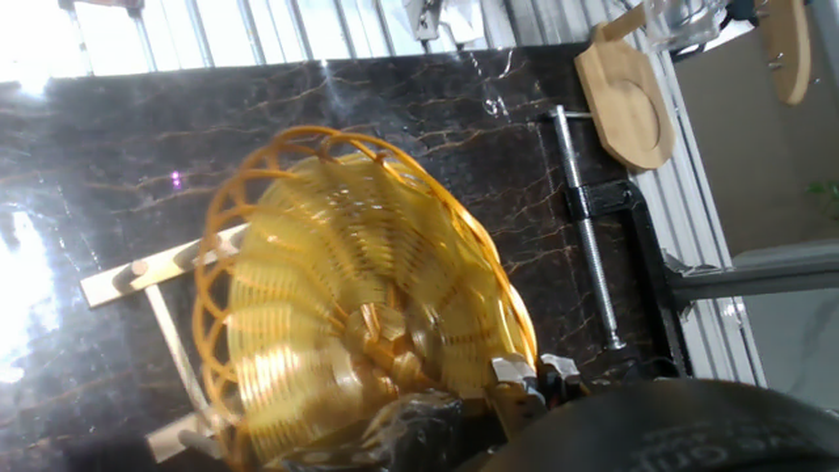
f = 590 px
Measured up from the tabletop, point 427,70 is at 0 in.
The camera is 19 in above the tabletop.
